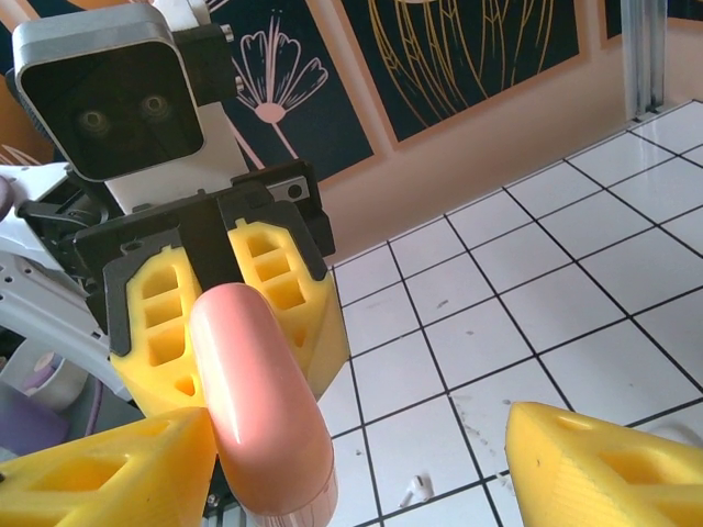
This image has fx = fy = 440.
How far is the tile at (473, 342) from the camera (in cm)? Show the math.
True size ~ 9.4 cm
Endpoints: (437, 358), (514, 326)
Size in the image = sqrt((514 - 437)**2 + (358 - 326)**2) = 83 px
Depth = focal length * true size / size in the image = 440 * 9.4 / 83 = 49.8 cm
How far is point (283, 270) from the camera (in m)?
0.139
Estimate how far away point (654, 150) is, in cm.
59.8
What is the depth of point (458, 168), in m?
0.737
